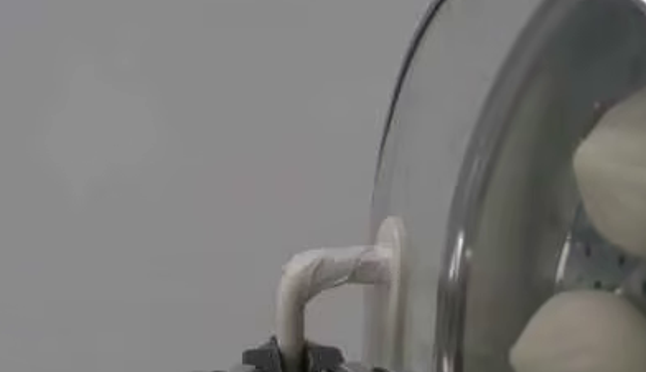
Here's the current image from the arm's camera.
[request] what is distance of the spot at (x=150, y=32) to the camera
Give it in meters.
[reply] 0.543
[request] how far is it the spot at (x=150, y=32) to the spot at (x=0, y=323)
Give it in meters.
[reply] 0.325
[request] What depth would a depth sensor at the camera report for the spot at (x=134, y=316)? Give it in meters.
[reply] 0.509
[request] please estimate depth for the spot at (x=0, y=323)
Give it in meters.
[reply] 0.485
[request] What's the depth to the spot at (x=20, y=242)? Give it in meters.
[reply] 0.497
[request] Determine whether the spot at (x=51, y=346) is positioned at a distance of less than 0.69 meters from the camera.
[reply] yep
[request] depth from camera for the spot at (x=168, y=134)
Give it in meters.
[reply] 0.534
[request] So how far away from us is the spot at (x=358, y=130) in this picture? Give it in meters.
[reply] 0.563
